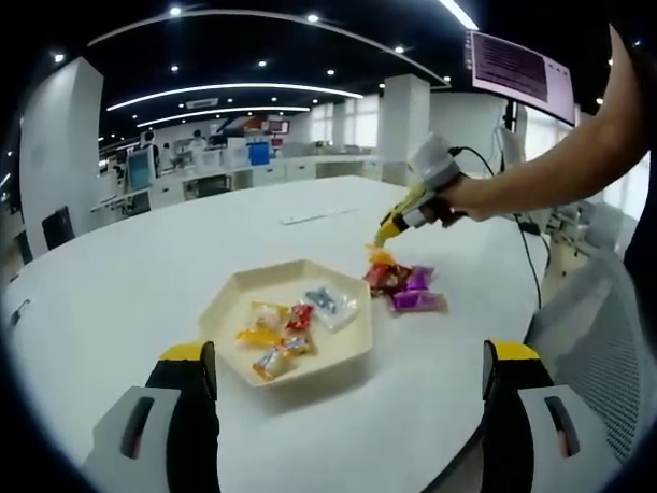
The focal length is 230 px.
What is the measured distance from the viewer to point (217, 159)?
2106 mm

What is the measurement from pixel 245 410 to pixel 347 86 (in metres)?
6.429

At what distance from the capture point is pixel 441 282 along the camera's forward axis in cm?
35.7

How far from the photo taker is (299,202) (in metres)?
0.814

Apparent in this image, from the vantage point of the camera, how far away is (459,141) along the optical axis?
3976 millimetres

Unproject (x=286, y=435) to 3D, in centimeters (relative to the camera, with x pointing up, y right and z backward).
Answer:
(-16.4, -4.0, -14.5)

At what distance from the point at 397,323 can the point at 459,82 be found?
17.586ft

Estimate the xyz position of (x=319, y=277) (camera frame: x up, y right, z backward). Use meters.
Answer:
(-0.046, -0.013, -0.343)

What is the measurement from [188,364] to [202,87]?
5901mm

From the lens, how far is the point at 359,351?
210 mm

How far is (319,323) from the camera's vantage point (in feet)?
0.890

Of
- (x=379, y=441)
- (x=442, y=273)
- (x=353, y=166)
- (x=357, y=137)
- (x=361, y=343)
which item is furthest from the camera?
(x=357, y=137)

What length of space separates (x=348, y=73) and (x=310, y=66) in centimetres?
93.7

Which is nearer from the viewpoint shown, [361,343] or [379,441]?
[379,441]

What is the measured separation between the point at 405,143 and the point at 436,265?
433.5 centimetres

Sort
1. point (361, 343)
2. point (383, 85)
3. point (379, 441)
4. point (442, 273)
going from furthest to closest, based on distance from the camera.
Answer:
point (383, 85), point (442, 273), point (361, 343), point (379, 441)

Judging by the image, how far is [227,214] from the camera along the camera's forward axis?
713 mm

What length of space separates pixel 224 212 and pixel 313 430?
2.403 ft

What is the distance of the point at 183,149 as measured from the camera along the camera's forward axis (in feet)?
16.476

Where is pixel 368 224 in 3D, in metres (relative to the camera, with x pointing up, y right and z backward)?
(0.061, 0.109, -0.613)

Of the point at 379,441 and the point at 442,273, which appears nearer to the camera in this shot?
the point at 379,441

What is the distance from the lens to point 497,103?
295.9 cm
